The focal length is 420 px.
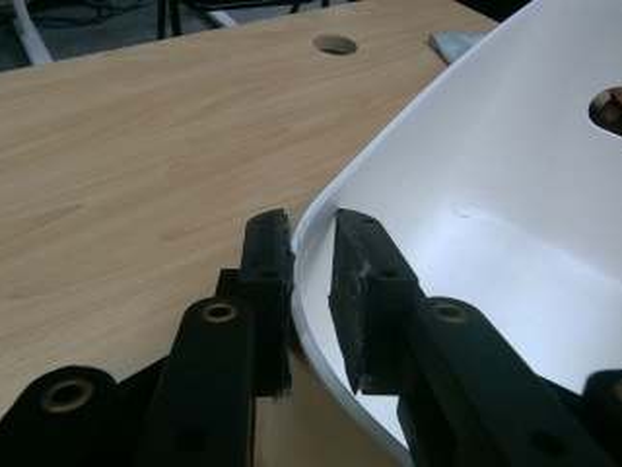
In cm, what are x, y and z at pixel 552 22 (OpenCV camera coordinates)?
(12.2, -10.7, 22.5)

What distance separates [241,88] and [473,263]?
10.06 inches

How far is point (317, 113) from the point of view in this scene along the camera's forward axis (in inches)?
14.99

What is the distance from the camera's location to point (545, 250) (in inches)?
11.12

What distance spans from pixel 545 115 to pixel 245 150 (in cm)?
20.1

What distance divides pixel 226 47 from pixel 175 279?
295 mm

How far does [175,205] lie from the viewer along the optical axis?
0.930ft

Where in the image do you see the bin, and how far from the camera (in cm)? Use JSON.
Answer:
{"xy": [519, 213], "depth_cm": 28.5}

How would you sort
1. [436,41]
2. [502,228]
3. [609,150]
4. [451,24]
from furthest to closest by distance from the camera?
[451,24] > [436,41] > [502,228] > [609,150]

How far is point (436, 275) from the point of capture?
259 millimetres

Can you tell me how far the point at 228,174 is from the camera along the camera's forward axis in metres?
0.312

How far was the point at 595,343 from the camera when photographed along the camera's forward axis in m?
0.247

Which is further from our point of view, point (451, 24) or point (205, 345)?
point (451, 24)

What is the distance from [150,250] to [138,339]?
0.061 meters

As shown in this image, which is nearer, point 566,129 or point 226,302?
point 226,302

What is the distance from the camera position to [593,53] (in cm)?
23.0

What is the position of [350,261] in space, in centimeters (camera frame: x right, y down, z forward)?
(0.8, 0.6, 8.9)

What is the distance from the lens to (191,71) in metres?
0.399
